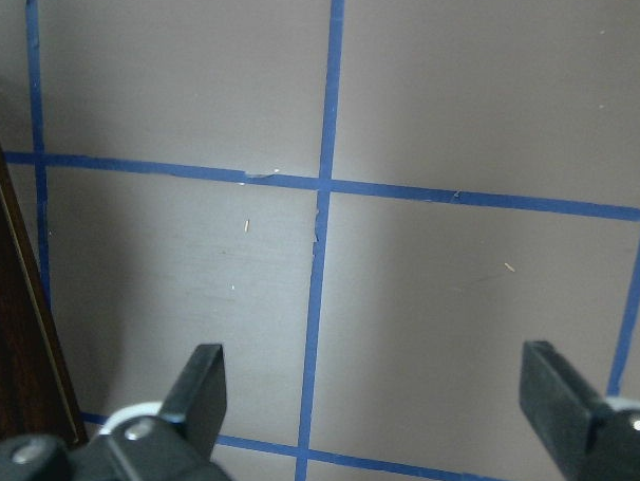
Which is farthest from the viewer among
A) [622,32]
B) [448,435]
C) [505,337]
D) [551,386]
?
[448,435]

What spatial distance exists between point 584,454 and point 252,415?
36.2 centimetres

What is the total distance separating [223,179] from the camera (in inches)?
15.30

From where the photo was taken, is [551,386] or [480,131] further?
[480,131]

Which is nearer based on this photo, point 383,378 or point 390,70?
point 390,70

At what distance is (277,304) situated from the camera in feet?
1.33

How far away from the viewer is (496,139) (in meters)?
0.35

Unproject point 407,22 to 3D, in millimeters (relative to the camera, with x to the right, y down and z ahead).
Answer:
(61, -152, 343)

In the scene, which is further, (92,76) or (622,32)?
(92,76)

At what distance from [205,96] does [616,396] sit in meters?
0.39

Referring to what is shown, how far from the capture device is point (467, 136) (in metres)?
0.35

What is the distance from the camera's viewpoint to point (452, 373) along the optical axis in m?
0.39

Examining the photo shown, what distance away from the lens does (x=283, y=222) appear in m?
0.39

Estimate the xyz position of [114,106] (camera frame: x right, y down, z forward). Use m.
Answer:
(-0.160, -0.105, 0.389)

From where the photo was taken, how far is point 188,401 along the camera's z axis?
4.52 inches

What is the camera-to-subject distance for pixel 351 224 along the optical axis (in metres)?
0.38

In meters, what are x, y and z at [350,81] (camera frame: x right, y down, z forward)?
(0.022, -0.115, 0.357)

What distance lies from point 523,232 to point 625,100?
0.366ft

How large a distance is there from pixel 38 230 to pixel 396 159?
0.30 meters

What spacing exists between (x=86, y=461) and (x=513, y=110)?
1.094 ft

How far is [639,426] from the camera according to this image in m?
0.10

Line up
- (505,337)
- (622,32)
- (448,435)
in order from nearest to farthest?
(622,32) → (505,337) → (448,435)

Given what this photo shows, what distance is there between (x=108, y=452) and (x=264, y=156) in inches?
11.91
